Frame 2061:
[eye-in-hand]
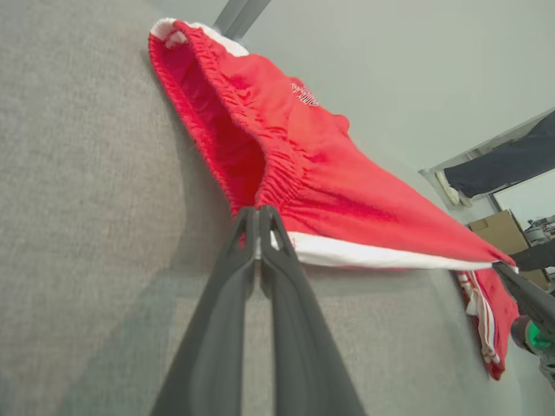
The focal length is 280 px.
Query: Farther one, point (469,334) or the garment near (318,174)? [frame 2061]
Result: point (469,334)
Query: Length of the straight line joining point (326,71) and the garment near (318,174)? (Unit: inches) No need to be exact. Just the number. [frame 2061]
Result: 22
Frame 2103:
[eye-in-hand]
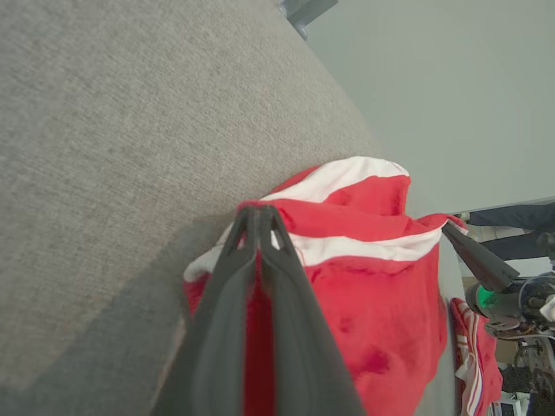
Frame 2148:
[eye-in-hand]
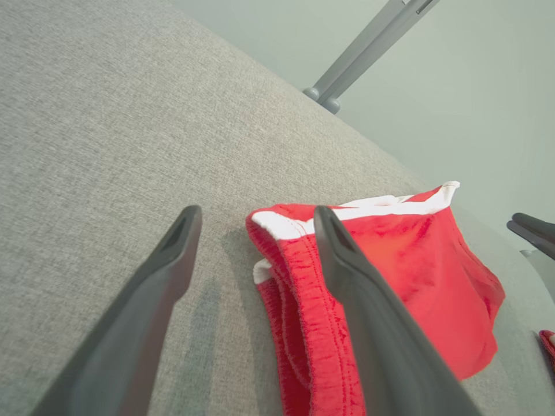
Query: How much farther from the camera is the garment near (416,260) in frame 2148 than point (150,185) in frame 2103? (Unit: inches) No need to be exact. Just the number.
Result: 5
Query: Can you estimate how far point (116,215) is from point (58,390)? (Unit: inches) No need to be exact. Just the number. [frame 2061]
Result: 3
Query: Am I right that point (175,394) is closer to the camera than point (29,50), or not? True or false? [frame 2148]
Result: true
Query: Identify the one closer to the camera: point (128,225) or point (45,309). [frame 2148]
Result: point (45,309)
